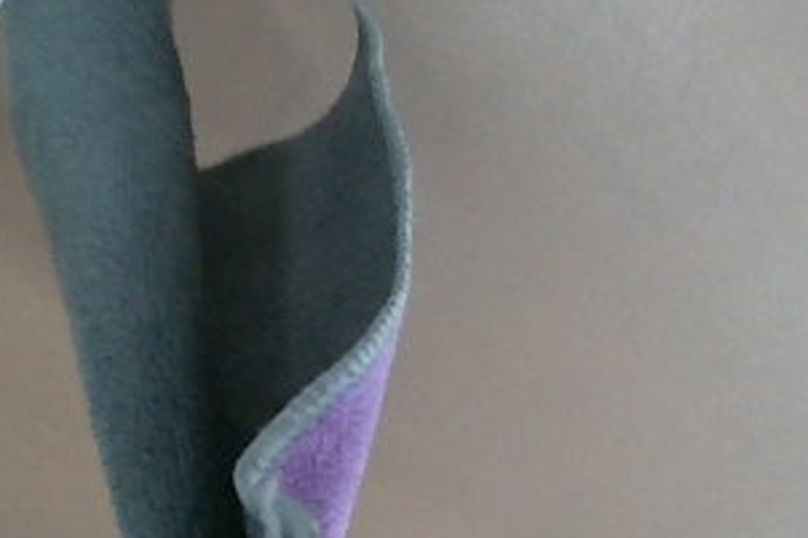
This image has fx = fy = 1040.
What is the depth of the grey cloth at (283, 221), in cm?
20.4
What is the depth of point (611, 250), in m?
0.546
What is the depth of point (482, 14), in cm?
44.6
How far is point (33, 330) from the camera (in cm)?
50.7
